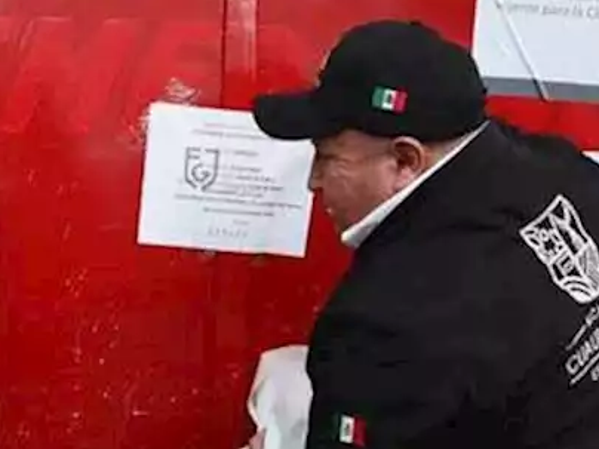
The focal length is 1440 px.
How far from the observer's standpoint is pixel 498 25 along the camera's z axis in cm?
186

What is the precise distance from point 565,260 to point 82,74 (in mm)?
631

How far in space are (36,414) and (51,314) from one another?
0.45 ft

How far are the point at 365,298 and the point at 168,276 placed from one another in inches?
17.7

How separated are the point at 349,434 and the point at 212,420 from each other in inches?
19.2

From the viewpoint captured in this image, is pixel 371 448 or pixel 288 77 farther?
pixel 288 77

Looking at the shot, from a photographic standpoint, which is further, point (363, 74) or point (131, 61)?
point (131, 61)

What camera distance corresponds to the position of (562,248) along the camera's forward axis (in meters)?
1.54

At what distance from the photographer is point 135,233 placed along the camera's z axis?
1.83 meters

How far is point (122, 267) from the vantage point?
184cm

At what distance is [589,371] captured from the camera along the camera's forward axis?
154 cm

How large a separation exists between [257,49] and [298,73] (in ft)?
0.20

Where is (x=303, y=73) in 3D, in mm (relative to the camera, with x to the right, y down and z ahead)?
(4, -190, 1814)

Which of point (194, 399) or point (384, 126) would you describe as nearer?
point (384, 126)

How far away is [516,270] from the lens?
1.49 m

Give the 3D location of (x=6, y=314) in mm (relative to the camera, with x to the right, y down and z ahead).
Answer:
(-375, 117, 1834)

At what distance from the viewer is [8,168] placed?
5.85 feet

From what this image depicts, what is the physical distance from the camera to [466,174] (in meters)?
1.52

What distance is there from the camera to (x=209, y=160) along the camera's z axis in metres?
1.82

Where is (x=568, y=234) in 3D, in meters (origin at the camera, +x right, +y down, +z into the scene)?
(0.28, 0.01, 1.56)

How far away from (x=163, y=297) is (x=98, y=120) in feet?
0.81
